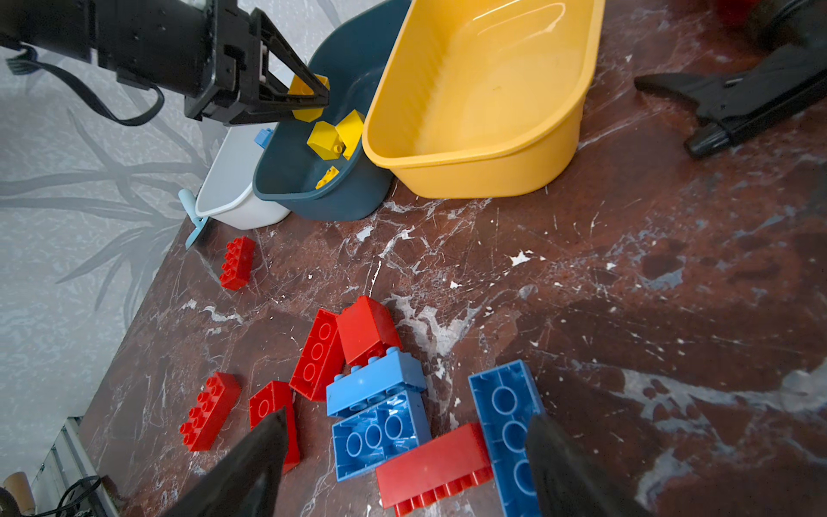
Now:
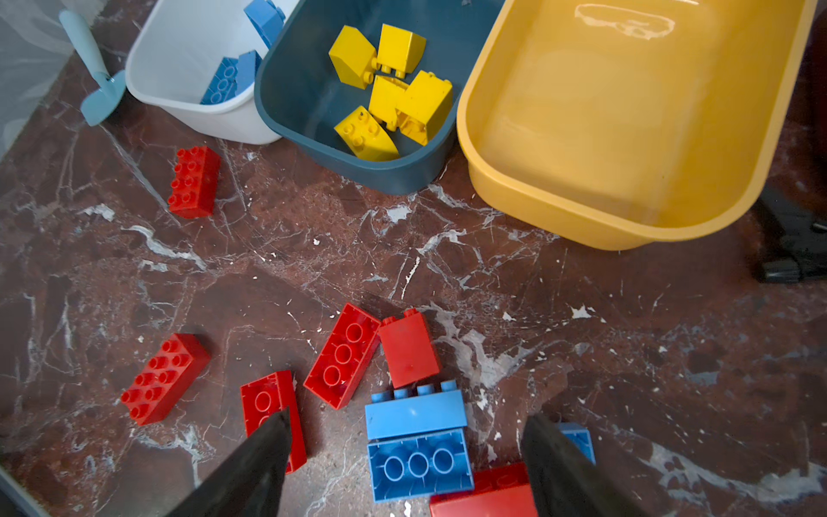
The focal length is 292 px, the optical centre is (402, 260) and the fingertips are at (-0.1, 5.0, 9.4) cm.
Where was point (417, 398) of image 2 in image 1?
[365, 367]
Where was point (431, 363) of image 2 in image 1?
[375, 334]
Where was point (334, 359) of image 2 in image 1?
[311, 358]
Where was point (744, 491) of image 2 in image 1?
[762, 403]
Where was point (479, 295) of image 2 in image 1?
[428, 275]
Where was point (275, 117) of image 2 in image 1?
[265, 191]
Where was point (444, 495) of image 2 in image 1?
[391, 459]
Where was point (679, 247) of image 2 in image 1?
[605, 163]
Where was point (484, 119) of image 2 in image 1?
[411, 137]
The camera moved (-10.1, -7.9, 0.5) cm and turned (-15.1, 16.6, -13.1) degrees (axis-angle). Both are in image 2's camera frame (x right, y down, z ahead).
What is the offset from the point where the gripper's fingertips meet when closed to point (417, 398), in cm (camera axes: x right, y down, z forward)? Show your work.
Match in image 1: (365, 367)
Lens distortion: small
Corrected for the turn = (365, 367) rotated by (15.1, -16.6, 13.1) degrees = (262, 270)
Disparity in x = 262 - 417 = -155 px
Pixels from centre = 262 - 402 = -140 px
Depth = (focal length * move right - pixels from centre * move ahead) / disparity = (292 * (-10.1) - (-140) * 0.5) / (-155) = (-2949.2 - (-70)) / (-155) = -2879.2 / (-155) = 18.6 cm
Right of the camera: about 1.0 cm
Down from the camera: about 8.2 cm
Offset = (right, down, depth) - fingertips = (1.0, 8.2, 18.6) - (-0.1, 5.0, 9.4) = (1.1, 3.2, 9.2) cm
If I closed now, would that point be between the fingertips? no
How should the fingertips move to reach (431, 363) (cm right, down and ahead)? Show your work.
Match in image 1: (375, 334)
Lens distortion: small
Corrected for the turn = (375, 334) rotated by (15.1, -16.6, 13.1) degrees = (279, 240)
Disparity in x = 279 - 431 = -152 px
Pixels from centre = 279 - 402 = -123 px
Depth = (focal length * move right - pixels from centre * move ahead) / disparity = (292 * (-10.1) - (-123) * 0.5) / (-152) = (-2949.2 - (-61.5)) / (-152) = -2887.7 / (-152) = 19.0 cm
Right of the camera: about 1.9 cm
Down from the camera: about 6.3 cm
Offset = (right, down, depth) - fingertips = (1.9, 6.3, 19.0) - (-0.1, 5.0, 9.4) = (2.0, 1.3, 9.6) cm
If I closed now, would that point be between the fingertips? no
